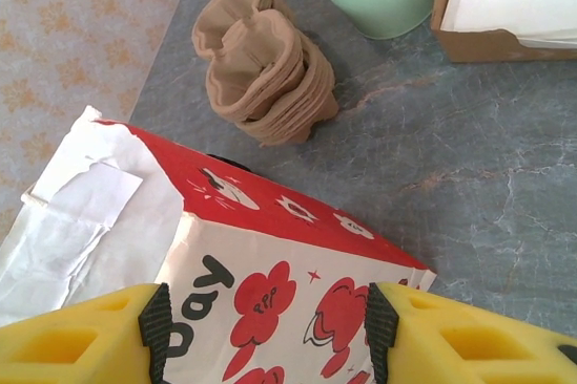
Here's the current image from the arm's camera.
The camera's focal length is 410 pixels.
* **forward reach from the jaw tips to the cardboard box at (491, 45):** 261 millimetres
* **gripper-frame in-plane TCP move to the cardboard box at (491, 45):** right by 180 millimetres and up by 3 millimetres
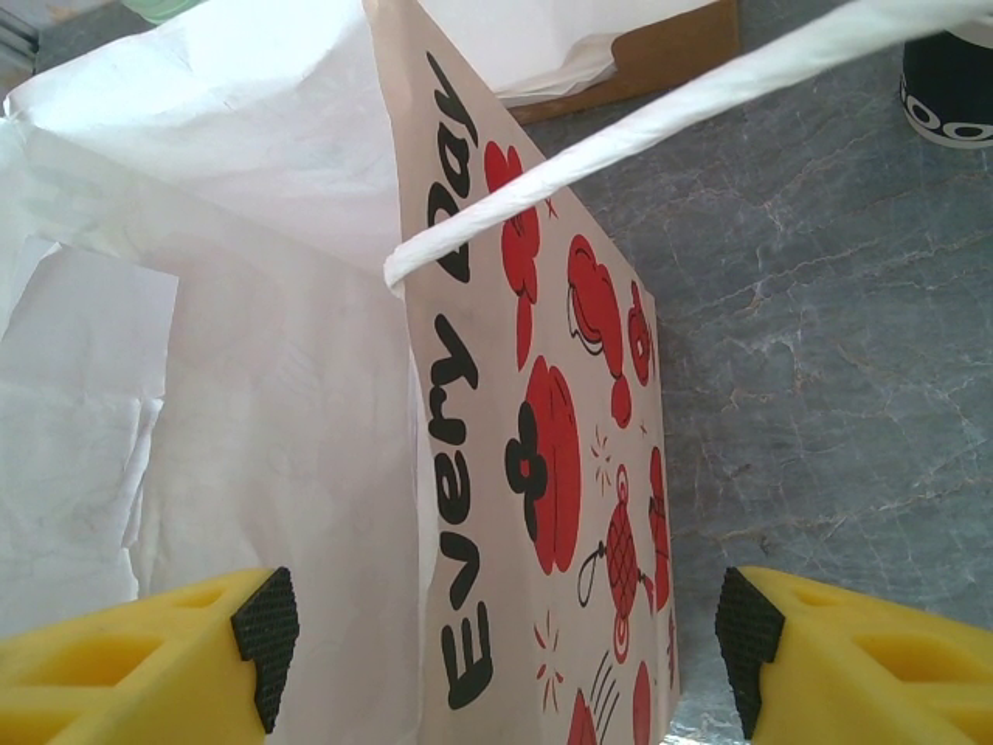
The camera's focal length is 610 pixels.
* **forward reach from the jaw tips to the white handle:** 17 millimetres
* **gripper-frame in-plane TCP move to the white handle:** right by 26 millimetres and up by 69 millimetres
